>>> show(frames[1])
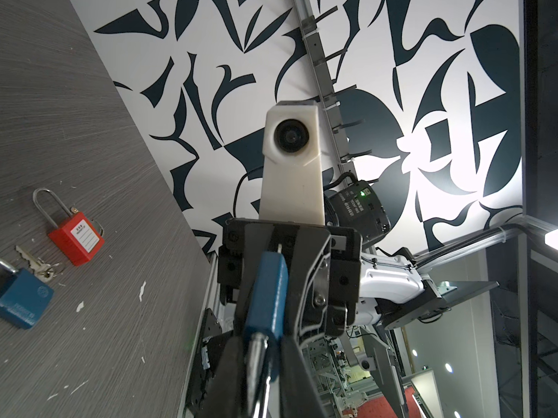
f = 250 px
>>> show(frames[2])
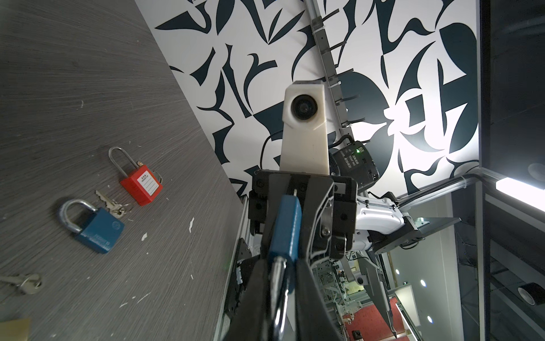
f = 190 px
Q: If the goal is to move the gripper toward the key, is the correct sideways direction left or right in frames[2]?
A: left
